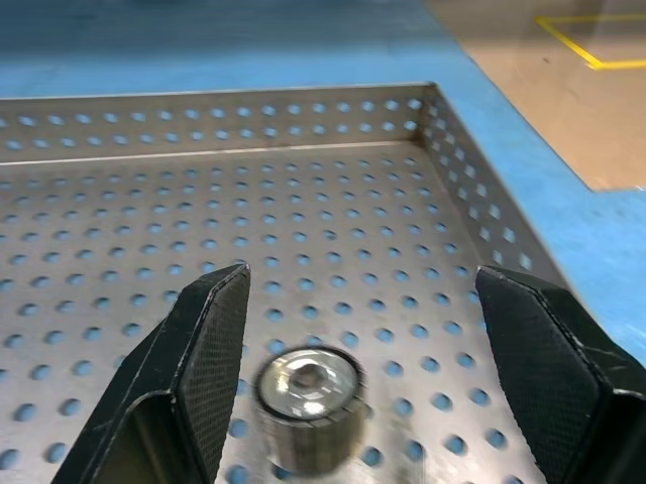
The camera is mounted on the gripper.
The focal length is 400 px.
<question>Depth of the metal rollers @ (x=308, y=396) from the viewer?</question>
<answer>~0.116 metres.</answer>
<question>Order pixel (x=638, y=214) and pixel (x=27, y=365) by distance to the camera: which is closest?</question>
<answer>Pixel (x=27, y=365).</answer>
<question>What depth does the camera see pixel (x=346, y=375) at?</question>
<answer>~0.122 metres.</answer>
